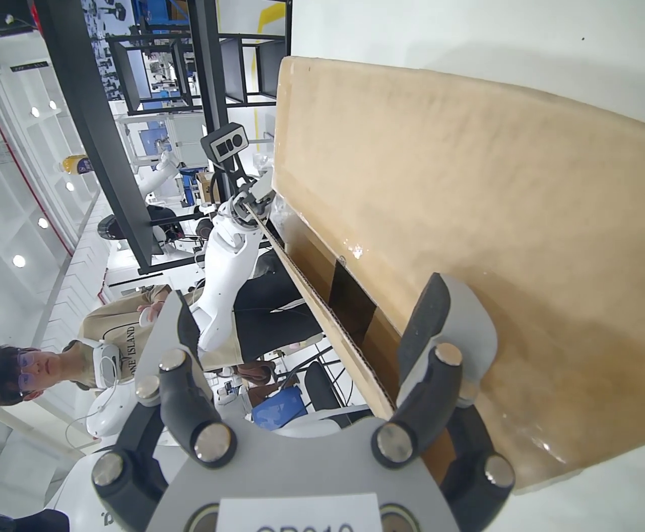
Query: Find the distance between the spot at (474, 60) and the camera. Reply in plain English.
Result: About 21.1 centimetres.
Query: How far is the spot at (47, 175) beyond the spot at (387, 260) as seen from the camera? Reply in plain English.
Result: 370.5 centimetres behind.
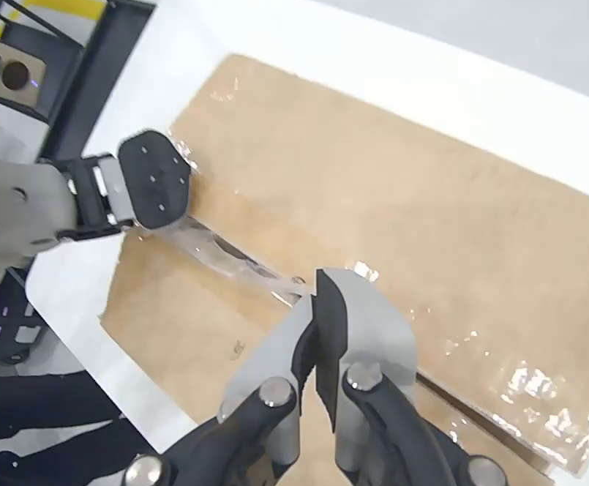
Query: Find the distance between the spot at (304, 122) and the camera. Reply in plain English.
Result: About 23.5 centimetres.
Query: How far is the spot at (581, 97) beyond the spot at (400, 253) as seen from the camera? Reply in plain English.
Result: 12.4 centimetres behind.
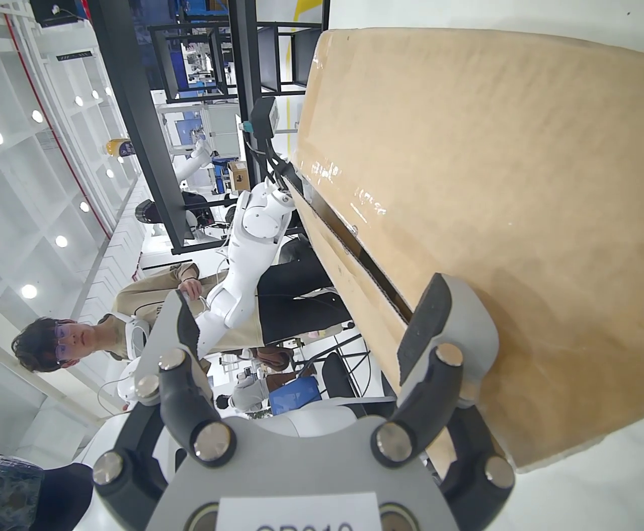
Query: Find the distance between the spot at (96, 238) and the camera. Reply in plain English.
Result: About 460.3 centimetres.
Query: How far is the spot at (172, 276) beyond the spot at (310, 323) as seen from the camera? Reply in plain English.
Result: 23.2 centimetres behind.
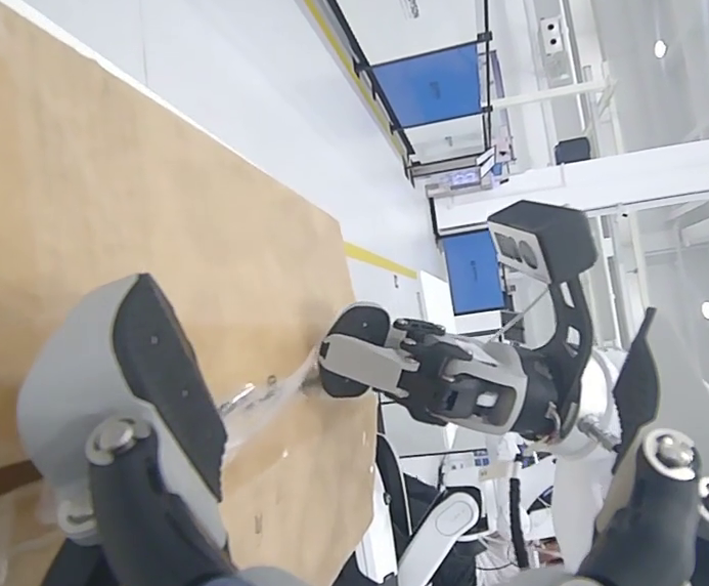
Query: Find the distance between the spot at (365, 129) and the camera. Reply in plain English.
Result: About 393.3 centimetres.
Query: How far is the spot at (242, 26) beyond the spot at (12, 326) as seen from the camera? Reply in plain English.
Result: 193.0 centimetres behind.
